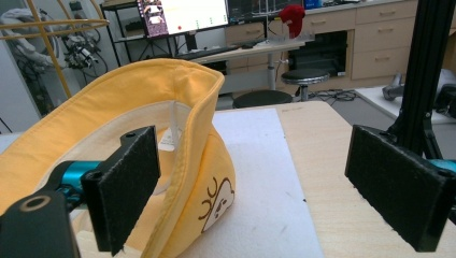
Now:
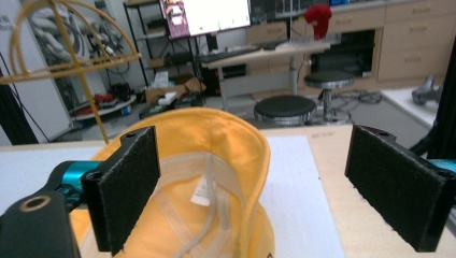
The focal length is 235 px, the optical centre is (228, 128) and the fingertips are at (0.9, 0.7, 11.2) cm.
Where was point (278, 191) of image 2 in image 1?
[244, 148]
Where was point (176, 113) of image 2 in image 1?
[141, 64]
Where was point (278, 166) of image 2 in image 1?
[246, 130]
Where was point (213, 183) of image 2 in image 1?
[178, 132]
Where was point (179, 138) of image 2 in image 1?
[143, 88]
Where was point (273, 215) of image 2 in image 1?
[239, 165]
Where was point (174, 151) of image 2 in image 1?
[140, 102]
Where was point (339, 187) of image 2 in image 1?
[304, 146]
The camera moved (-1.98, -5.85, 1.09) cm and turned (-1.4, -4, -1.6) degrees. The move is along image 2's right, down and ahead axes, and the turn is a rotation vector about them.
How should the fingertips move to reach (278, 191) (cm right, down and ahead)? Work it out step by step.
Same point in image 1: (244, 148)
Lens distortion: small
Corrected for the turn = (244, 148) rotated by (1.4, 4, 1.6) degrees = (260, 143)
Parallax in y = 143 − 191 = -48 px
Pixels from centre = 143 − 128 = 15 px
Depth = (focal length × move down − pixels from centre × move ahead) ÷ parallax = (235 × (-5.85) − 15 × 1.09) ÷ (-48) = (-1374.75 − 16.35) ÷ (-48) = -1391.1 ÷ (-48) = 29.0 cm
Right of the camera = (x − centre x) × depth ÷ focal length = (278 − 228) × 29.0 ÷ 235 = 6.2 cm
Down from the camera = (y − centre y) × depth ÷ focal length = (191 − 128) × 29.0 ÷ 235 = 7.8 cm
From the fingertips = (right, down, depth) − fingertips = (6.2, 7.8, 29.0) − (0.9, 0.7, 11.2) = (5.3, 7.1, 17.8) cm
If I closed now, would that point be between the fingertips? no
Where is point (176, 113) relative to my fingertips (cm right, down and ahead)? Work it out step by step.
Same point in image 1: (141, 64)
Lens distortion: small
Corrected for the turn = (141, 64) rotated by (1.4, 4, 1.6) degrees = (161, 57)
Parallax in y = 57 − 113 = -56 px
Pixels from centre = 57 − 128 = -71 px
Depth = (focal length × move down − pixels from centre × move ahead) ÷ parallax = (235 × (-5.85) − (-71) × 1.09) ÷ (-56) = (-1374.75 − (-77.39)) ÷ (-56) = -1297.36 ÷ (-56) = 23.2 cm
Right of the camera = (x − centre x) × depth ÷ focal length = (176 − 228) × 23.2 ÷ 235 = -5.1 cm
Down from the camera = (y − centre y) × depth ÷ focal length = (113 − 128) × 23.2 ÷ 235 = -1.5 cm
From the fingertips = (right, down, depth) − fingertips = (-5.1, -1.5, 23.2) − (0.9, 0.7, 11.2) = (-6.0, -2.2, 12.0) cm
If I closed now, would that point be between the fingertips? no
